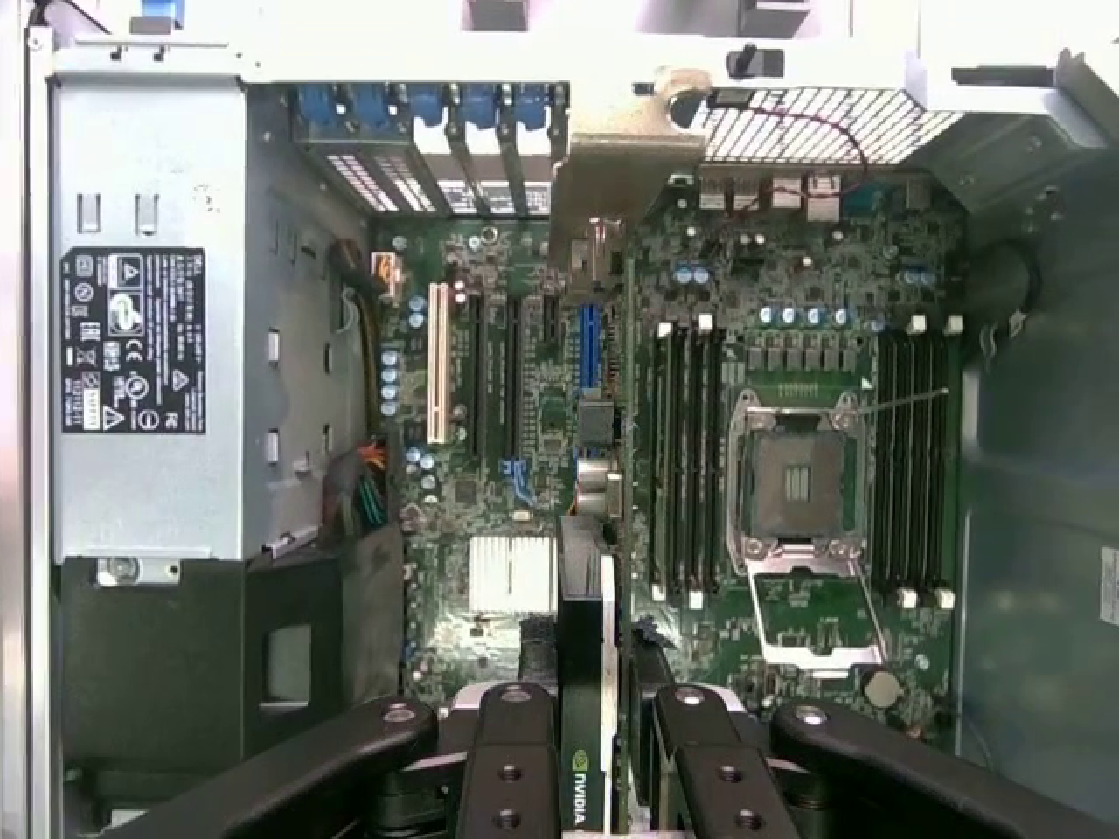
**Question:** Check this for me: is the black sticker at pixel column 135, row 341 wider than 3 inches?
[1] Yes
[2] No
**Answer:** [2]

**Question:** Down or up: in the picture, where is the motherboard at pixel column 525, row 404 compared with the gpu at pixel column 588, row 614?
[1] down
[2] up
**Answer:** [2]

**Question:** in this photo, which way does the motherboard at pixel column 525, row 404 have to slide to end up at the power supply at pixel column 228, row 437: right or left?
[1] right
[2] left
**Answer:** [2]

